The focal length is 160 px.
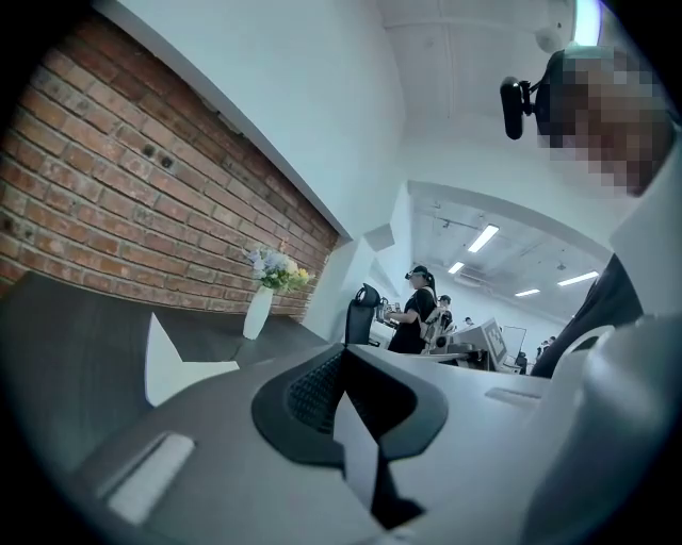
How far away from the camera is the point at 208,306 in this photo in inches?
21.27

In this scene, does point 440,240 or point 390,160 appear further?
point 440,240

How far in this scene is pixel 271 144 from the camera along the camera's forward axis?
438 millimetres

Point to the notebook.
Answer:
(176, 367)

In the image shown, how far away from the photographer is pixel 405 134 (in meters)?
1.361

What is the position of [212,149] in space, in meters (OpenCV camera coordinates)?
(-0.435, -0.406, 0.377)

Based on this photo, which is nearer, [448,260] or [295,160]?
[295,160]

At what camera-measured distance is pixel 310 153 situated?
58.6 cm

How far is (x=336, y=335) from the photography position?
1.284 meters

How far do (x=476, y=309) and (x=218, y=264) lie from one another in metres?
6.557

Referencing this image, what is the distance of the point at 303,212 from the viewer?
84.8cm

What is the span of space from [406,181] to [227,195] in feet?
4.324

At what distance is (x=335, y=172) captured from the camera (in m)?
0.754

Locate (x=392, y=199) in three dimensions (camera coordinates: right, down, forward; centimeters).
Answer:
(38.1, -53.2, 112.9)

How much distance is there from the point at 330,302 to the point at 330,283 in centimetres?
14.0

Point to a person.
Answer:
(410, 314)

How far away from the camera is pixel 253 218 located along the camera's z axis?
2.024 feet

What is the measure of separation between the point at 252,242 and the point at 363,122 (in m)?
0.966
